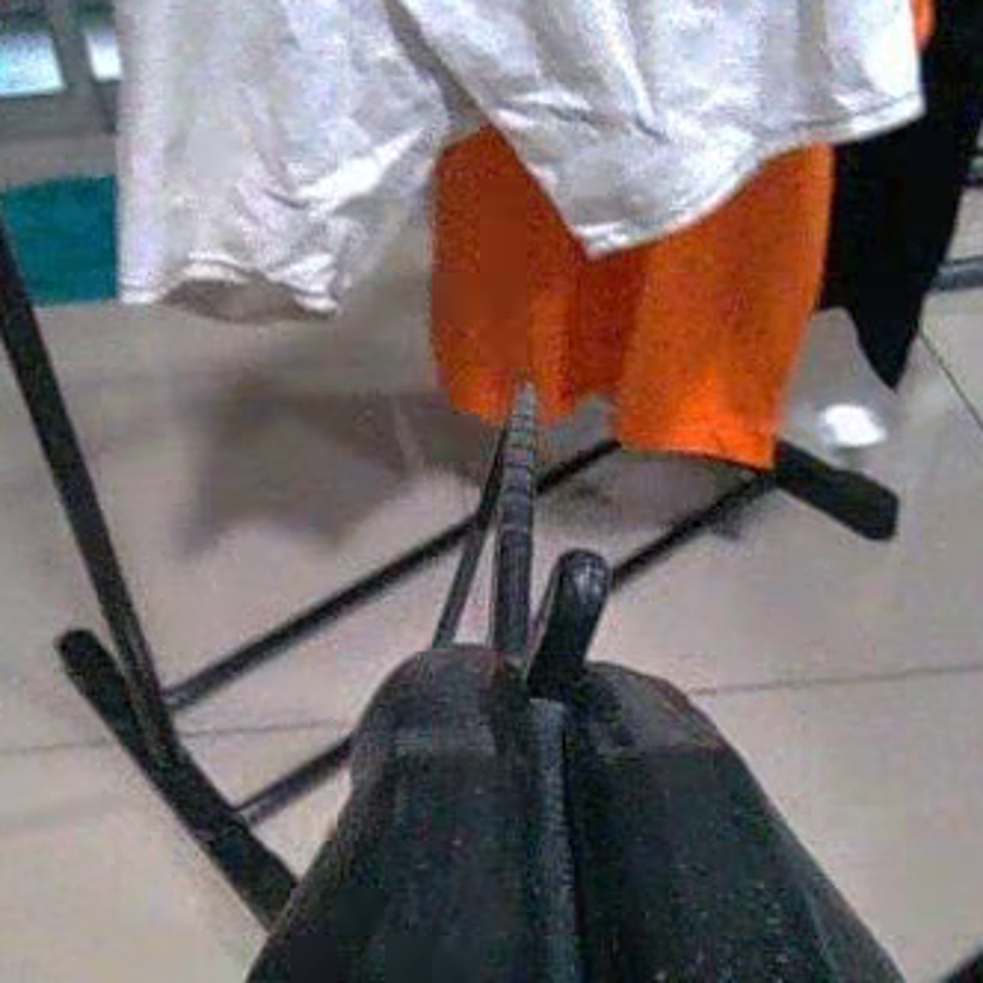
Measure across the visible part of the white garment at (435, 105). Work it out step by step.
True size: about 47.5 cm
Edges: (119, 105), (919, 105)
Size in the image = 919 - 119 = 800 px
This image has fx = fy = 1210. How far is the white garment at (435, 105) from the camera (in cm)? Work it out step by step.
Depth = focal length * true size / size in the image = 1210 * 47.5 / 800 = 71.8 cm
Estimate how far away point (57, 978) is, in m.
0.846
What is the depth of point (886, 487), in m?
1.111
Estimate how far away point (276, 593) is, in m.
1.087
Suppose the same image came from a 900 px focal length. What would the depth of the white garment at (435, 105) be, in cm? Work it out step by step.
Depth = focal length * true size / size in the image = 900 * 47.5 / 800 = 53.4 cm
